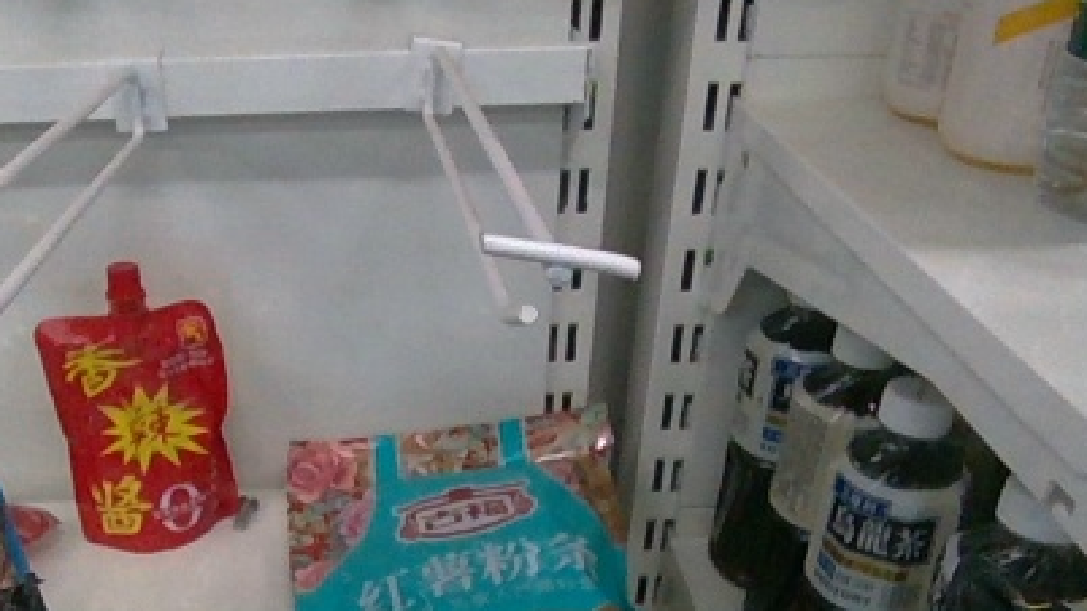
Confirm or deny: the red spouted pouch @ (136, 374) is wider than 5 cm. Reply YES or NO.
YES
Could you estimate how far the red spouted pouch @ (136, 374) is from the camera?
The camera is 59.3 cm from the red spouted pouch @ (136, 374).
